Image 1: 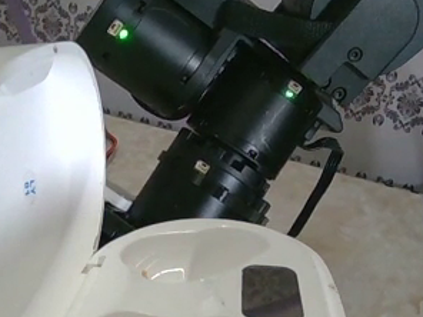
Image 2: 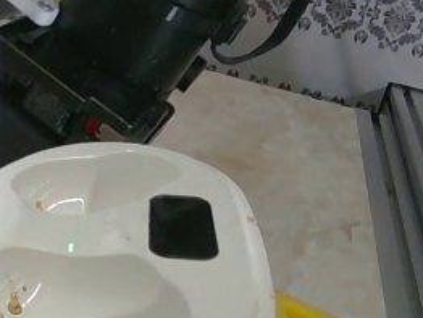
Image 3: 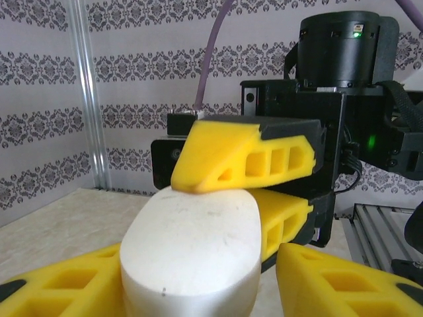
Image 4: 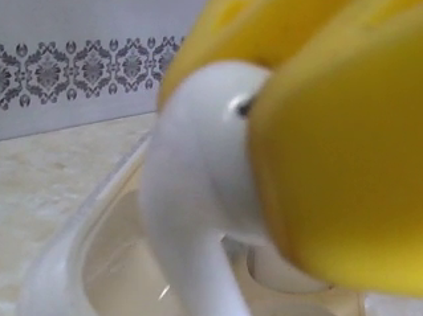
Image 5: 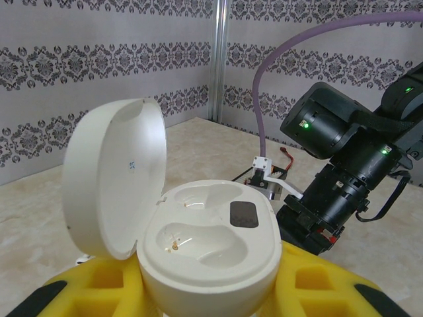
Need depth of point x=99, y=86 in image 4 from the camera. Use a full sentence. Point x=99, y=86 in image 4 is at a depth of 686 millimeters.
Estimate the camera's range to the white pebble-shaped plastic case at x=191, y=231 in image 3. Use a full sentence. The image puts the white pebble-shaped plastic case at x=191, y=231 in image 3 at a depth of 73 millimeters.
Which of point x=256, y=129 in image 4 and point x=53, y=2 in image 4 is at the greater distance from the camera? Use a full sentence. Of point x=256, y=129 in image 4 and point x=53, y=2 in image 4, the one farther from the camera is point x=53, y=2 in image 4.
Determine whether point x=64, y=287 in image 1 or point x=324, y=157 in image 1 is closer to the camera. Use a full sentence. Between point x=64, y=287 in image 1 and point x=324, y=157 in image 1, the one closer to the camera is point x=64, y=287 in image 1.
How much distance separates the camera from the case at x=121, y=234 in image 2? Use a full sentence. The distance between the lens and the case at x=121, y=234 in image 2 is 78 millimeters.
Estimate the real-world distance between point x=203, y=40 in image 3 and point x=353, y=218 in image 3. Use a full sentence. The estimated distance from point x=353, y=218 in image 3 to point x=203, y=40 in image 3 is 544 millimeters.
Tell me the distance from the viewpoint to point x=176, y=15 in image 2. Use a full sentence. The camera sees point x=176, y=15 in image 2 at a depth of 219 millimeters.
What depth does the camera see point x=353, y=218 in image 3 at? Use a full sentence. From the lens, point x=353, y=218 in image 3 is about 588 millimeters away.
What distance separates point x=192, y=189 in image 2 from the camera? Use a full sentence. The distance between the camera and point x=192, y=189 in image 2 comes out to 91 millimeters.
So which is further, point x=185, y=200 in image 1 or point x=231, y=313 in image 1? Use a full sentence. Between point x=185, y=200 in image 1 and point x=231, y=313 in image 1, the object deeper in the scene is point x=185, y=200 in image 1.
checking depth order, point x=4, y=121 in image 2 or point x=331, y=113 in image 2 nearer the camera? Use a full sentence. In the comparison between point x=4, y=121 in image 2 and point x=331, y=113 in image 2, the closer to the camera is point x=4, y=121 in image 2.
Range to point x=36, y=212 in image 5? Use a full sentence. Point x=36, y=212 in image 5 lies at roughly 424 millimeters from the camera.
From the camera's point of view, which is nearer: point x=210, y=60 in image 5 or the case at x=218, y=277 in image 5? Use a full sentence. Between point x=210, y=60 in image 5 and the case at x=218, y=277 in image 5, the one closer to the camera is the case at x=218, y=277 in image 5.
